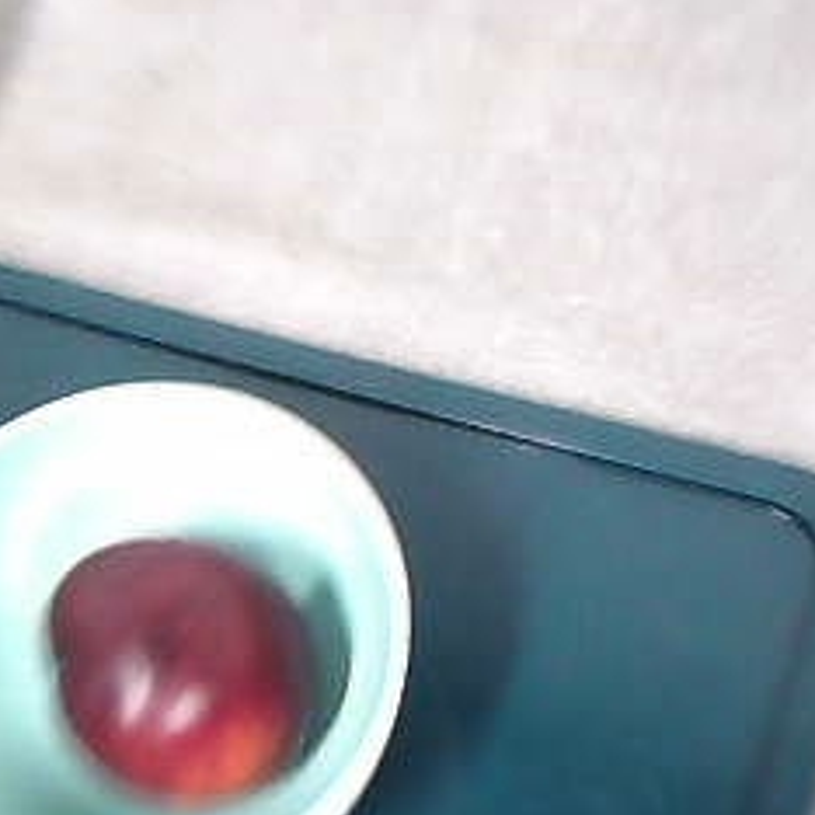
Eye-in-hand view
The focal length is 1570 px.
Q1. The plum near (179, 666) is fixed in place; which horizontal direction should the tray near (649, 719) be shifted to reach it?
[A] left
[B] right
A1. [A] left

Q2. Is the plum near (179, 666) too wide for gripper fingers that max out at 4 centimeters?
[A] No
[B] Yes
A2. [B] Yes

